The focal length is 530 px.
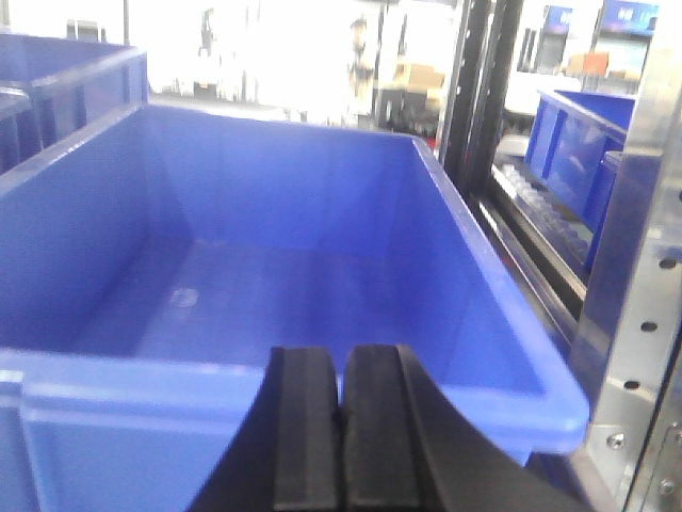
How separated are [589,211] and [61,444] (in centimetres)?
85.3

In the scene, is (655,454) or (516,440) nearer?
(516,440)

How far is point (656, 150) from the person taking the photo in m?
0.377

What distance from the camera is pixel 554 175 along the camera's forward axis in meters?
1.037

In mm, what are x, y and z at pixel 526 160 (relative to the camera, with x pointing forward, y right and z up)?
(1155, 401, 169)

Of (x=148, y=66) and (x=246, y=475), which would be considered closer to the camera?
(x=246, y=475)

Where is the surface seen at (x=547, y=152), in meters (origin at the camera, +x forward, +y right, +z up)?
(1.060, 0.408, 0.172)

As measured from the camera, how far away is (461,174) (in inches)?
40.52

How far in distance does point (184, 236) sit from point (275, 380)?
0.608 m

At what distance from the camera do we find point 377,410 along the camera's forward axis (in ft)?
0.295

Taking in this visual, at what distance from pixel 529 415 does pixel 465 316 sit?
0.140 meters

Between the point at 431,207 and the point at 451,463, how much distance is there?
43.8cm

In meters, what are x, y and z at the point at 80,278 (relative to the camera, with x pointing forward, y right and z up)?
(0.479, -0.233, -0.036)

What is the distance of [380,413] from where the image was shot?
89 millimetres

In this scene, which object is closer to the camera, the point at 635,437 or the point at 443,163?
the point at 635,437

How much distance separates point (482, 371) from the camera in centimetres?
32.6

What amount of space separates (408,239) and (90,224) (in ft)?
1.039

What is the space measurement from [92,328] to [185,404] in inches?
12.99

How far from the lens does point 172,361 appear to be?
471 mm

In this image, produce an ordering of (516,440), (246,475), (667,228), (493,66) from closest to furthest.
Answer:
(246,475) → (516,440) → (667,228) → (493,66)

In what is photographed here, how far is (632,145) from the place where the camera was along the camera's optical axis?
402mm

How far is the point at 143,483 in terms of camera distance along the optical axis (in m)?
0.245

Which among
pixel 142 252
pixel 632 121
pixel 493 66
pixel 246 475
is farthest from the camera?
pixel 493 66
